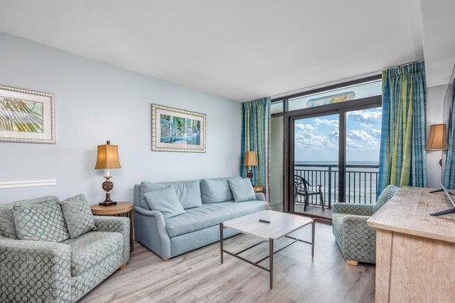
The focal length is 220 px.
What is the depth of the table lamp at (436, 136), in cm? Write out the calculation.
Endpoints: (436, 123), (436, 150)
Actual span ≈ 31.7 cm
Span in the image = 150 − 123 = 27 px
Distance = focal length × actual span ÷ span in the image = 220 × 31.7 ÷ 27 = 258.3 cm
